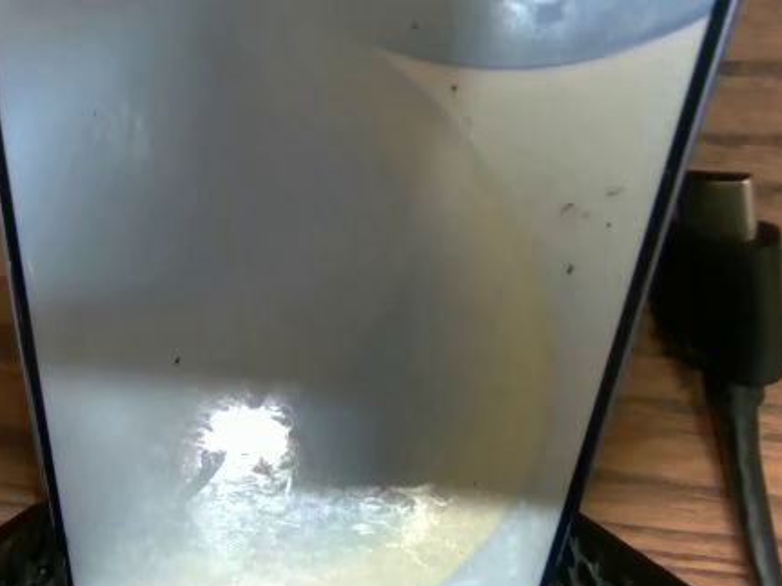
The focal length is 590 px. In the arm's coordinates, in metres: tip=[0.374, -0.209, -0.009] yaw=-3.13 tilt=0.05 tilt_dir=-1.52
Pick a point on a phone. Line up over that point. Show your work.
Phone: pixel (336, 191)
Going straight down, the gripper lands at: (309, 536)
Gap right in the picture ≈ 0.003 m
Gap up in the picture ≈ 0.056 m
Picture right, in the arm's axes = (cos(yaw), sin(yaw)) = (cos(-3.13), sin(-3.13)) = (-1.000, -0.012)
Picture up, in the arm's axes = (-sin(yaw), cos(yaw)) = (0.012, -1.000)
Move = gap right × picture right + gap up × picture up = 0.003 × (-1.000, -0.012) + 0.056 × (0.012, -1.000) = (-0.002, -0.056) m
Goal = tip + move = (0.374, -0.209) + (-0.002, -0.056) = (0.372, -0.265) m
Distance to move = √((-0.002)² + (-0.056)²) = 0.056 m
Lined up to begin with (within 0.02 m)? 0.056 ≥ 0.02, so no
